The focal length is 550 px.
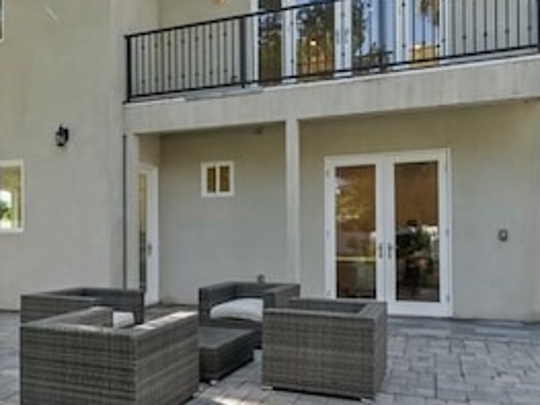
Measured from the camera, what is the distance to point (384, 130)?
860 centimetres

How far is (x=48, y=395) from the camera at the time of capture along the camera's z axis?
12.6 feet

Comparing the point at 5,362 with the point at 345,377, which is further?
the point at 5,362

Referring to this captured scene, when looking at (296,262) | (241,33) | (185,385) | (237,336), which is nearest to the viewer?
(185,385)

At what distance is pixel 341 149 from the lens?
8.78 meters

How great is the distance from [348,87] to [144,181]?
3.92 m

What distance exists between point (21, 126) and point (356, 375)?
702 centimetres

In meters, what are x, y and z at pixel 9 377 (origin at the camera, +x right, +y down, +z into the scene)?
(-2.46, 1.64, 4.92)

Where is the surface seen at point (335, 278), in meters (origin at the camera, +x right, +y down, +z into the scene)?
(0.99, 1.21, 8.70)

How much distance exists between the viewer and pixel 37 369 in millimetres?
3876

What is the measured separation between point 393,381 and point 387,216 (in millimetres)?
3745

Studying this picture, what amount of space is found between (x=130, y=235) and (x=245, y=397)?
4.50 metres

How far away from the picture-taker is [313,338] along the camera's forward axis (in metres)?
4.62

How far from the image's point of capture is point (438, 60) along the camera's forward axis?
23.9 ft

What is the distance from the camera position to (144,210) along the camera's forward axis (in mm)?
9343

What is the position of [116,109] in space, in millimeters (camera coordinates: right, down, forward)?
(-2403, -1407, 8406)

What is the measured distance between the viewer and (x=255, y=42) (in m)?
8.95

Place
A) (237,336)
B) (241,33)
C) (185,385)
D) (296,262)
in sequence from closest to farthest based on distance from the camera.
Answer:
1. (185,385)
2. (237,336)
3. (296,262)
4. (241,33)

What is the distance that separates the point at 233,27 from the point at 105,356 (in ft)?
21.7

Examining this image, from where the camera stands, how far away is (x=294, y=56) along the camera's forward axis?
8671 millimetres

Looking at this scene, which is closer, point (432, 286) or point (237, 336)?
point (237, 336)

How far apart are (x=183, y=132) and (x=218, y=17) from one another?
198cm
